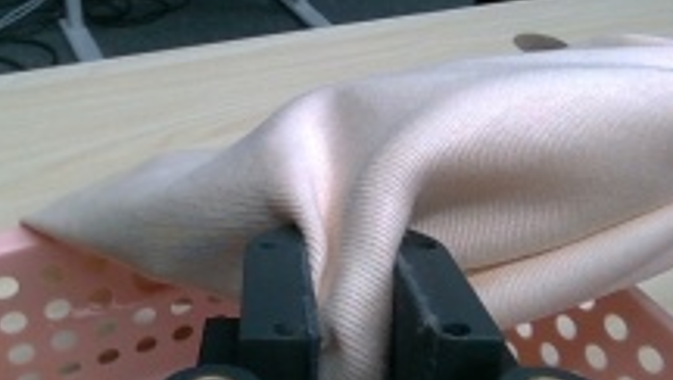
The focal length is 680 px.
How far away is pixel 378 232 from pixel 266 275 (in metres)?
0.018

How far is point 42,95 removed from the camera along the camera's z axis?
1.428 feet

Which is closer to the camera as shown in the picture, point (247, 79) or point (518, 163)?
point (518, 163)

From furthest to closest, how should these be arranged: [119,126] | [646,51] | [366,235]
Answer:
1. [119,126]
2. [646,51]
3. [366,235]

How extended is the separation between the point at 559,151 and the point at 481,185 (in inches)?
0.55

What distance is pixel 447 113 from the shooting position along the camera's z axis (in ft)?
0.365

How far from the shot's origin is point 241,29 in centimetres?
215.1

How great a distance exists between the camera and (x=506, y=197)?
11.3 centimetres

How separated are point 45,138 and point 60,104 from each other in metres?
0.041

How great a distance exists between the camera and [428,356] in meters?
0.075

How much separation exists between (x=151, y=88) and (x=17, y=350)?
26.5 cm

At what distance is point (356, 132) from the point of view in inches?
4.83

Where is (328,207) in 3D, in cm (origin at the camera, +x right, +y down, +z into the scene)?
(-0.1, 0.3, 11.0)

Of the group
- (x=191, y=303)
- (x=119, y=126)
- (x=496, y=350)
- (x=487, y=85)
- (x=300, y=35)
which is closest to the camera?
(x=496, y=350)

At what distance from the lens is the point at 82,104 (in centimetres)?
43.3

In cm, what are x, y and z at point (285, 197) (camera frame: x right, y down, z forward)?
(-0.9, 0.1, 11.1)

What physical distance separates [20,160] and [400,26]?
0.340 meters

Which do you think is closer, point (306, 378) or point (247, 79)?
point (306, 378)

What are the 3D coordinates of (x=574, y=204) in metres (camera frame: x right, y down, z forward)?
(0.040, 0.003, 0.117)

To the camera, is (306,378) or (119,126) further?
(119,126)

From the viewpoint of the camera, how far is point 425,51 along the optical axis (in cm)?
55.7

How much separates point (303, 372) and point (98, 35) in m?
2.115

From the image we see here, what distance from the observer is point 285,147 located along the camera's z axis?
11.8 centimetres
